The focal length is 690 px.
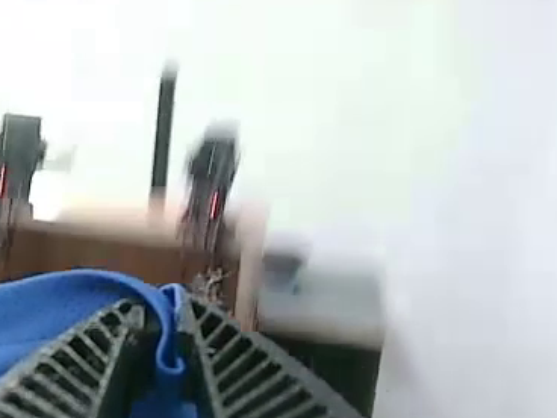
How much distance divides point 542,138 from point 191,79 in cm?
88.9

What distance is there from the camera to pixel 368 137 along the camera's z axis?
1.721m

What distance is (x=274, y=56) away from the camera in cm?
175.8

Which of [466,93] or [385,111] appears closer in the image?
[466,93]

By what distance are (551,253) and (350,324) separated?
35.5 cm

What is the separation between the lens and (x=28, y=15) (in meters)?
1.901

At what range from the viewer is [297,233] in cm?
175.7

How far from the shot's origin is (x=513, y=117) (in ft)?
4.366

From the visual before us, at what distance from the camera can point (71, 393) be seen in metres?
0.098

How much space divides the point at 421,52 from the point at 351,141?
10.40 inches

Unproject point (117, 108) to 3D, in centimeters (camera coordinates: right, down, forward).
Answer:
(-42.9, -26.9, 179.4)

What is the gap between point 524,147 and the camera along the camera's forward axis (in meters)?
1.289

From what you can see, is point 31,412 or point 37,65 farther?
point 37,65

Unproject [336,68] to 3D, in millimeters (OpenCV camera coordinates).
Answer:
(145, -350, 1733)

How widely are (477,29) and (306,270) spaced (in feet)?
2.073

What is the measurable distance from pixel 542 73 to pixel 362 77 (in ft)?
1.754

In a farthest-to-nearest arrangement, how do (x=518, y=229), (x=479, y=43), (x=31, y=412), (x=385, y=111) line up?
1. (x=385, y=111)
2. (x=479, y=43)
3. (x=518, y=229)
4. (x=31, y=412)

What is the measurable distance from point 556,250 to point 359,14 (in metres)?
0.814

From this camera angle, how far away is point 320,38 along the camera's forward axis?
1737 mm

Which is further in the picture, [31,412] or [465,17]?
[465,17]

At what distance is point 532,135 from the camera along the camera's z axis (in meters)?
1.272

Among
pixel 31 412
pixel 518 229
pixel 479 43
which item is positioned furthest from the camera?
pixel 479 43

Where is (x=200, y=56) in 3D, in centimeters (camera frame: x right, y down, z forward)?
(-20.2, -39.6, 176.8)
